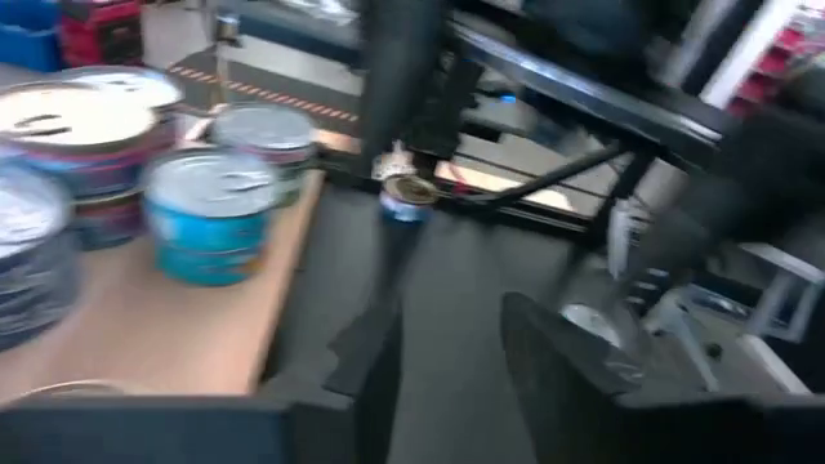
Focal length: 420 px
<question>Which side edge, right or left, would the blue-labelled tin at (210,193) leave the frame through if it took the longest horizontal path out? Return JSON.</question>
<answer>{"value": "right"}</answer>
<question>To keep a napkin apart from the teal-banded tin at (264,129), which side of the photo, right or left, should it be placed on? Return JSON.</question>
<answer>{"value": "right"}</answer>
